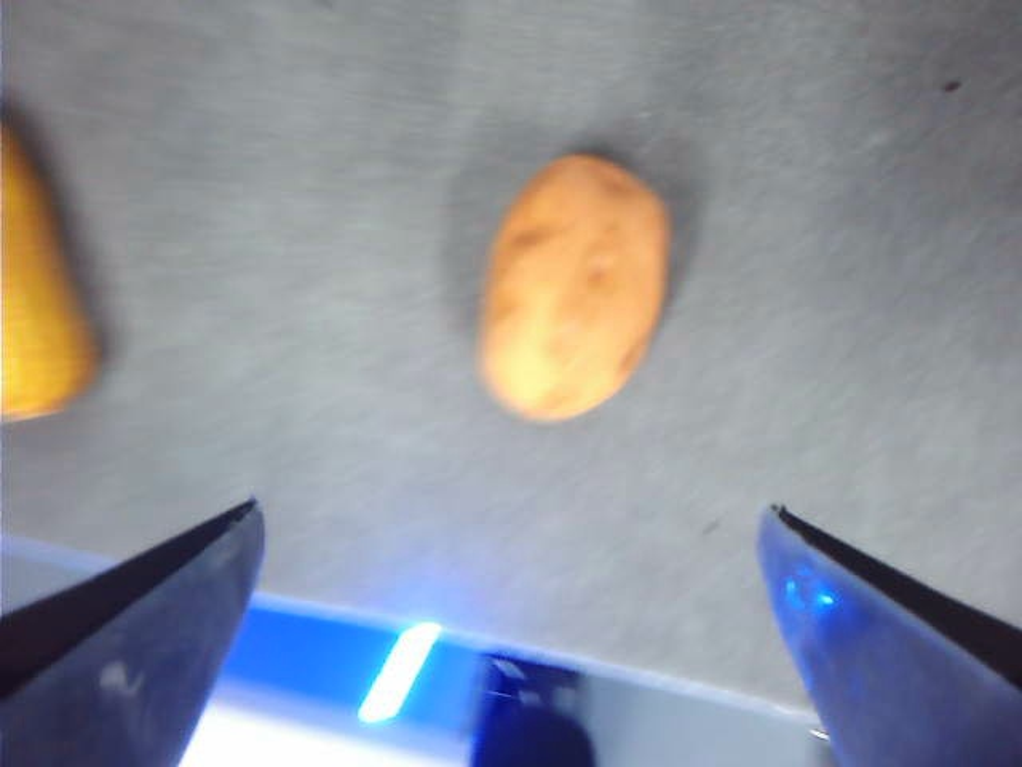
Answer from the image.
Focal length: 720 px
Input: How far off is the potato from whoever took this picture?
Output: about 25.2 cm
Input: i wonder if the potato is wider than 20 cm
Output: no
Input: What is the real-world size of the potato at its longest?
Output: about 9.7 cm
